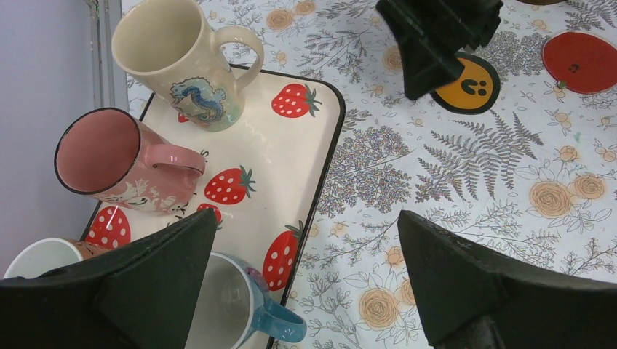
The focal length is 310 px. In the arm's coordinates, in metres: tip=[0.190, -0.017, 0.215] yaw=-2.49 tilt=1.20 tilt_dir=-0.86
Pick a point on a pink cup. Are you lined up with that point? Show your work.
Pink cup: pixel (118, 163)
Where the gripper would land if lowered vertically: (336, 254)
Offset right in the picture ≈ -0.232 m
Offset up in the picture ≈ 0.093 m
Picture right, in the arm's axes = (cos(yaw), sin(yaw)) = (cos(-2.49), sin(-2.49)) = (-0.795, -0.606)
Picture up, in the arm's axes = (-sin(yaw), cos(yaw)) = (0.606, -0.795)
Move = offset right × picture right + offset up × picture up = -0.232 × (-0.795, -0.606) + 0.093 × (0.606, -0.795) = (0.241, 0.067) m
Target = tip + move = (0.190, -0.017) + (0.241, 0.067) = (0.431, 0.050) m
Distance to move = √(0.241² + 0.067²) = 0.250 m
Lined up (within 0.02 m)? 0.250 ≥ 0.02, so no
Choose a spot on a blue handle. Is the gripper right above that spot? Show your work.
Blue handle: pixel (279, 323)
Where the gripper would land if lowered vertically: (336, 254)
Offset right in the picture ≈ -0.040 m
Offset up in the picture ≈ -0.061 m
Picture right, in the arm's axes = (cos(yaw), sin(yaw)) = (cos(-2.49), sin(-2.49)) = (-0.795, -0.606)
Picture up, in the arm's axes = (-sin(yaw), cos(yaw)) = (0.606, -0.795)
Move = offset right × picture right + offset up × picture up = -0.040 × (-0.795, -0.606) + (-0.061) × (0.606, -0.795) = (-0.005, 0.073) m
Target = tip + move = (0.190, -0.017) + (-0.005, 0.073) = (0.185, 0.056) m
Distance to move = √((-0.005)² + 0.073²) = 0.073 m
Lined up (within 0.02 m)? 0.073 ≥ 0.02, so no
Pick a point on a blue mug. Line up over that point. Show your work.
Blue mug: pixel (236, 309)
Where the gripper would land if lowered vertically: (336, 254)
Offset right in the picture ≈ -0.106 m
Offset up in the picture ≈ -0.057 m
Picture right, in the arm's axes = (cos(yaw), sin(yaw)) = (cos(-2.49), sin(-2.49)) = (-0.795, -0.606)
Picture up, in the arm's axes = (-sin(yaw), cos(yaw)) = (0.606, -0.795)
Move = offset right × picture right + offset up × picture up = -0.106 × (-0.795, -0.606) + (-0.057) × (0.606, -0.795) = (0.050, 0.110) m
Target = tip + move = (0.190, -0.017) + (0.050, 0.110) = (0.240, 0.093) m
Distance to move = √(0.050² + 0.110²) = 0.121 m
Lined up before the move (within 0.02 m)? 0.121 ≥ 0.02, so no
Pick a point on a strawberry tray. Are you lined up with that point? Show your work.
Strawberry tray: pixel (271, 153)
Where the gripper would land if lowered vertically: (336, 254)
Offset right in the picture ≈ -0.077 m
Offset up in the picture ≈ 0.123 m
Picture right, in the arm's axes = (cos(yaw), sin(yaw)) = (cos(-2.49), sin(-2.49)) = (-0.795, -0.606)
Picture up, in the arm's axes = (-sin(yaw), cos(yaw)) = (0.606, -0.795)
Move = offset right × picture right + offset up × picture up = -0.077 × (-0.795, -0.606) + 0.123 × (0.606, -0.795) = (0.136, -0.051) m
Target = tip + move = (0.190, -0.017) + (0.136, -0.051) = (0.326, -0.068) m
Distance to move = √(0.136² + (-0.051)²) = 0.145 m
Lined up (within 0.02 m)? 0.145 ≥ 0.02, so no
